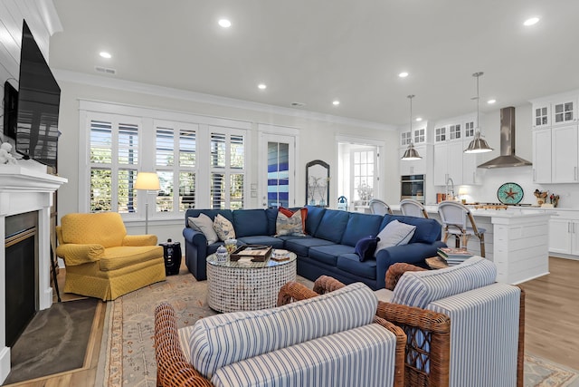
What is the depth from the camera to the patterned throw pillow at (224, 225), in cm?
420.7
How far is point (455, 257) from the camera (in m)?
2.355
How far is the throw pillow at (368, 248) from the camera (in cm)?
322.1
